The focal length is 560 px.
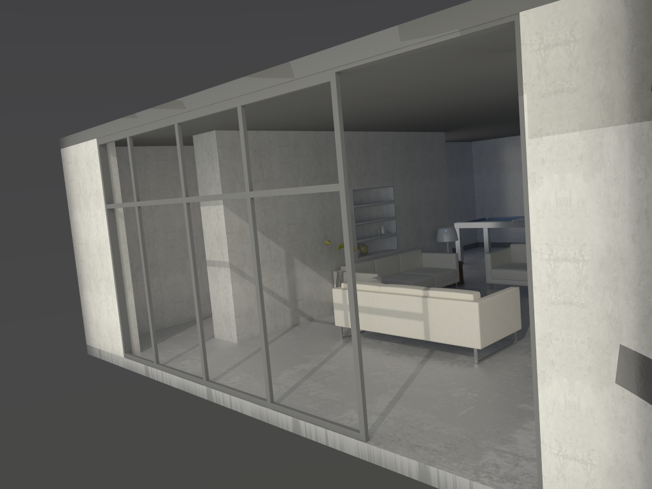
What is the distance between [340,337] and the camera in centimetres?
649

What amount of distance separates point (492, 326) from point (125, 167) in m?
5.02

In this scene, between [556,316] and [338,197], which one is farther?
[338,197]

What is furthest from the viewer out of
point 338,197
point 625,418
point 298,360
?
point 338,197

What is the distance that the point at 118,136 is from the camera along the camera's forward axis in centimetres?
587

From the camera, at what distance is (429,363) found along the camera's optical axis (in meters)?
5.38

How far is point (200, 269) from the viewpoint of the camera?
27.0 feet

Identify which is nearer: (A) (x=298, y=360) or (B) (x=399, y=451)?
(B) (x=399, y=451)

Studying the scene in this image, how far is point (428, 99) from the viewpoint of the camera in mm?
5437

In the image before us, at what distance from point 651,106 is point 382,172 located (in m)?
6.20

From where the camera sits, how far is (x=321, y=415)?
4.37 m

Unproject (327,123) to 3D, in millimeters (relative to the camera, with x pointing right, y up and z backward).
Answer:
(19, 1450, -6788)

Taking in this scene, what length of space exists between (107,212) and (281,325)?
2487 mm

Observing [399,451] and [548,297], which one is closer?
[548,297]

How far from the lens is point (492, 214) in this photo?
13171 millimetres

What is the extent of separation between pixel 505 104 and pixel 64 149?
528cm

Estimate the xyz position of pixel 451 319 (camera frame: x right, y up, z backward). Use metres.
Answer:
(1.19, -0.71, -5.36)

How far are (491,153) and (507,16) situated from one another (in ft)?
35.1

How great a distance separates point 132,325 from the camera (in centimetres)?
658

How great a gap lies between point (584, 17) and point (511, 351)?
3.71 meters

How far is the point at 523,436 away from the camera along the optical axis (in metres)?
3.74

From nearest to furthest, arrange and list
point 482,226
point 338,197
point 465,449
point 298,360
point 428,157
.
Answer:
1. point 465,449
2. point 298,360
3. point 338,197
4. point 428,157
5. point 482,226

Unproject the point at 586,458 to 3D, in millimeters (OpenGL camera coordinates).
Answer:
(1269, -1042, -2755)
